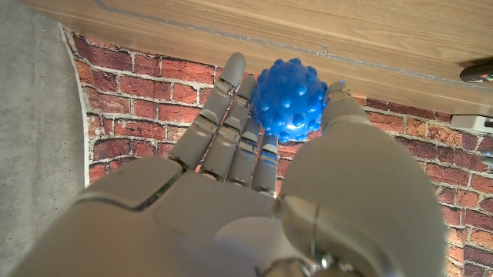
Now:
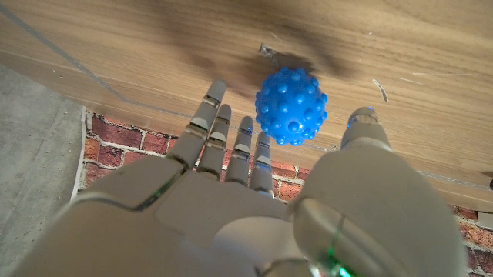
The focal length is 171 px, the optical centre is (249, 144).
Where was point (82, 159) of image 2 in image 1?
[80, 83]
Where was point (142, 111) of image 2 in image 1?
[125, 22]
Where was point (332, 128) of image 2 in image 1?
[320, 21]
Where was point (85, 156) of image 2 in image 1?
[82, 80]
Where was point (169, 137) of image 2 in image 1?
[160, 58]
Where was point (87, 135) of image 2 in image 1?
[75, 57]
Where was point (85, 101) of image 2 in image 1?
[59, 15]
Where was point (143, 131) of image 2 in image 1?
[131, 53]
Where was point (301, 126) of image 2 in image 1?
moved
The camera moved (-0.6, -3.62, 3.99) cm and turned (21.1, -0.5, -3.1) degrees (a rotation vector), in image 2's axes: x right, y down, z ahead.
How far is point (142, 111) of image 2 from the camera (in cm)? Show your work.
In image 1: (125, 22)
Lens distortion: small, but non-square pixels can throw off triangulation
Estimated depth ~ 38.7 cm
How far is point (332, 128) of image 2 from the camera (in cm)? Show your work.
In image 1: (320, 21)
Lens distortion: small, but non-square pixels can throw off triangulation
Estimated depth ~ 24.3 cm
